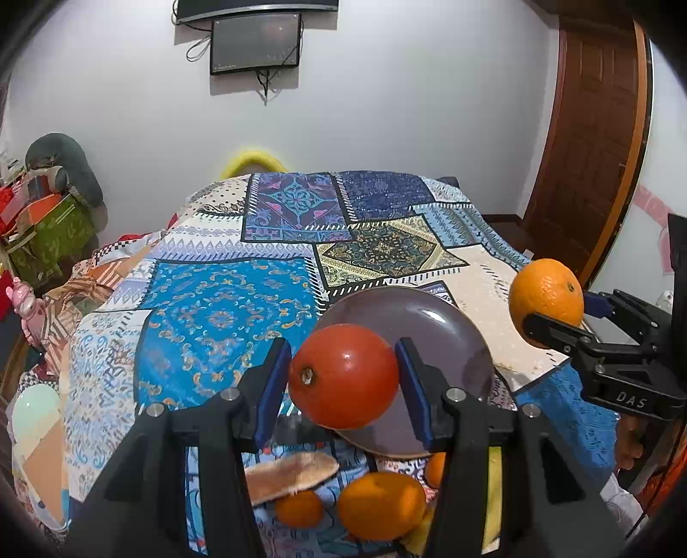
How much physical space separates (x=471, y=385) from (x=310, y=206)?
448 mm

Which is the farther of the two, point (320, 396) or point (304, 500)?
point (304, 500)

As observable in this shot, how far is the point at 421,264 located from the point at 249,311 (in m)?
0.277

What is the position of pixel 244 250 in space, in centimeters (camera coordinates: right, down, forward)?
(-16.2, -4.2, 40.5)

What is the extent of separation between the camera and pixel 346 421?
9.1cm

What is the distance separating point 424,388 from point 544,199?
2322 millimetres

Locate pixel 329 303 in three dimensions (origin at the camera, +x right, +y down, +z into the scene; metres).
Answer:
(-0.019, 0.034, 0.341)

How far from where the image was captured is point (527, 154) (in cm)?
158.4

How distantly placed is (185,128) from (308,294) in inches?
46.28

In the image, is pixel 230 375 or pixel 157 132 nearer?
pixel 230 375

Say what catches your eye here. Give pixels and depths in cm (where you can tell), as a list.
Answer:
- red tomato [344,377]: 9.0 cm
- orange [545,296]: 13.6 cm
- yellow-green fruit [494,489]
- wooden door [591,141]
- dark purple plate [446,331]: 28.7 cm
- screen [255,43]

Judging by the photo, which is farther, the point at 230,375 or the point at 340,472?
the point at 230,375

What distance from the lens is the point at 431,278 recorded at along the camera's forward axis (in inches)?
14.98

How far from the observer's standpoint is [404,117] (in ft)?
4.022

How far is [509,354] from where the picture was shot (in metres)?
0.278

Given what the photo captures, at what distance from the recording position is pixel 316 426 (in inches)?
8.13

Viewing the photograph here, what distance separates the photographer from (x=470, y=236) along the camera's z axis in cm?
51.0

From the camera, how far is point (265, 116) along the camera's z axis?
3.427ft
